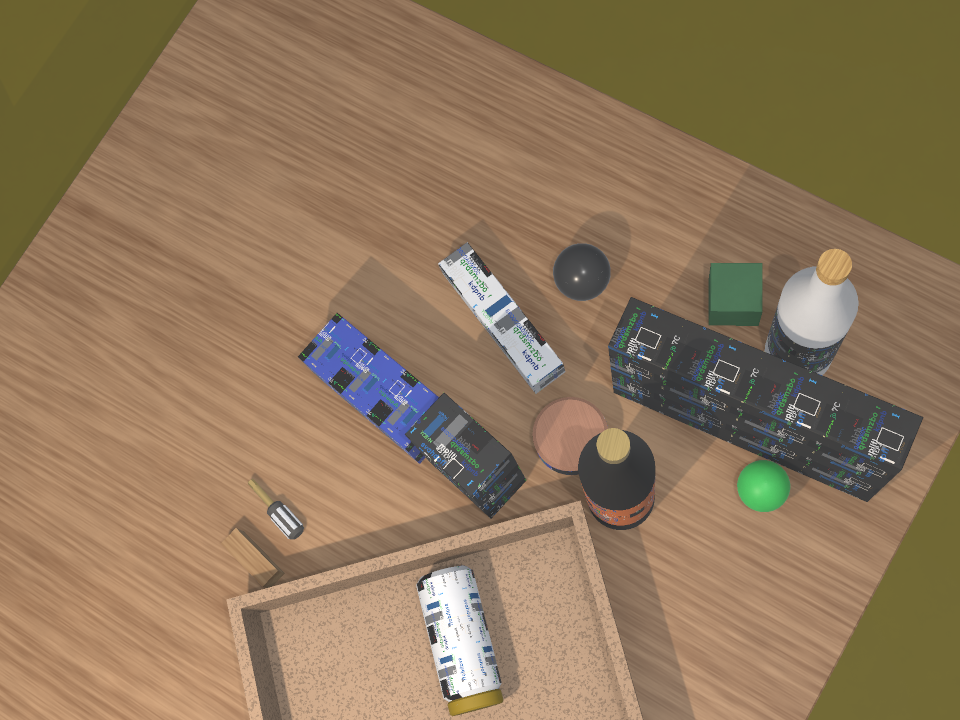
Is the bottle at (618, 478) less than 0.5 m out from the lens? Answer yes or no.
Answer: no
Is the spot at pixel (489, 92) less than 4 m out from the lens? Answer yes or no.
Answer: yes
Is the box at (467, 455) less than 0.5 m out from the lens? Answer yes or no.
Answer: no
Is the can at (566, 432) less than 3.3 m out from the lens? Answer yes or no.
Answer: yes
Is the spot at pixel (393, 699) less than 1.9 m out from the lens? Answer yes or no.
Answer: yes
